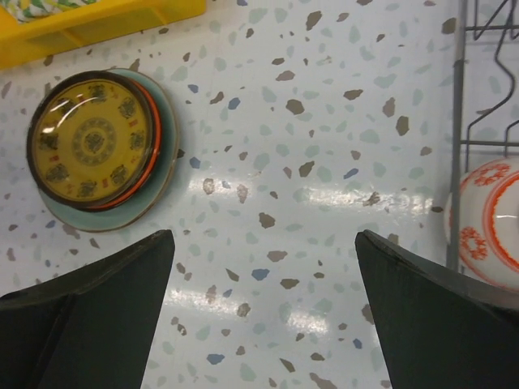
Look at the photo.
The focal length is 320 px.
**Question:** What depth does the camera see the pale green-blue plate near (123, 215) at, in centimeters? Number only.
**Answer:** 35.4

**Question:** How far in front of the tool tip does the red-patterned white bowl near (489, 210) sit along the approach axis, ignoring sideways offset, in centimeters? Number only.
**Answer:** 6.2

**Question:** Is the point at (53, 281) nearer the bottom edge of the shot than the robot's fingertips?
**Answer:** yep

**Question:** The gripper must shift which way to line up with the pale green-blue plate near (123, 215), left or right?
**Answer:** left

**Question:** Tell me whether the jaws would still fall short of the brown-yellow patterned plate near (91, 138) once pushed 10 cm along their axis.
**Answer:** yep

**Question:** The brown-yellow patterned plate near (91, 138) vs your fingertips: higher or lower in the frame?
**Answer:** higher

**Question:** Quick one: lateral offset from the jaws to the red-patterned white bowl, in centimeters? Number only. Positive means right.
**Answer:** 16.7

